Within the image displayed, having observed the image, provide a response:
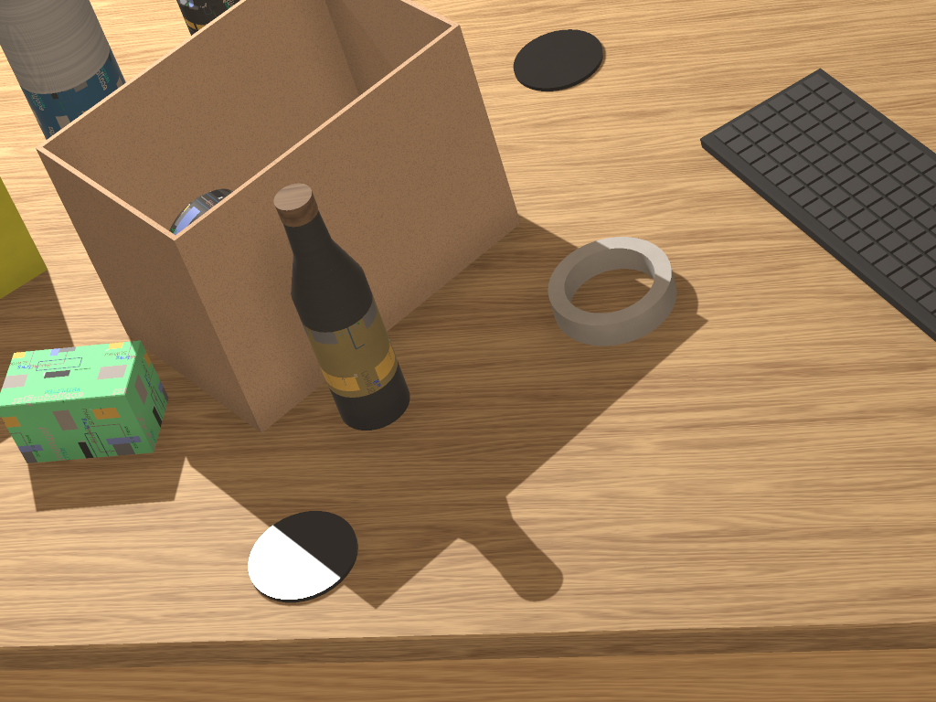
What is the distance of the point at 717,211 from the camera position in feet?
6.362

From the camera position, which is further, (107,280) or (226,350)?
(107,280)

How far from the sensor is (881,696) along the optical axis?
2.541m

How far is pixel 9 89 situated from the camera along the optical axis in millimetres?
2327

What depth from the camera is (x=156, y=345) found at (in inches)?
77.21

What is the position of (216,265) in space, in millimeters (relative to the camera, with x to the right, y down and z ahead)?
(-196, -66, 1774)

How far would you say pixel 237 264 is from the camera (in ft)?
5.868

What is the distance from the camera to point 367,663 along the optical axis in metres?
2.753

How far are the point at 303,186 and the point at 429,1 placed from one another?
0.581 m

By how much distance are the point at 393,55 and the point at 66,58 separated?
0.292 metres

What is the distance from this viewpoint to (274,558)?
70.03 inches

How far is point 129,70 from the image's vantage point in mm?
2298

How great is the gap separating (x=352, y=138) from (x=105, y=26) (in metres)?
0.641

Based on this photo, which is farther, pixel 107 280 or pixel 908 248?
pixel 107 280

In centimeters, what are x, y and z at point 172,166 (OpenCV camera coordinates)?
(-25.4, -15.8, 196.2)

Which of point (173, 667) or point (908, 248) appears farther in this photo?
point (173, 667)

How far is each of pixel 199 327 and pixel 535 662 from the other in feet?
3.246
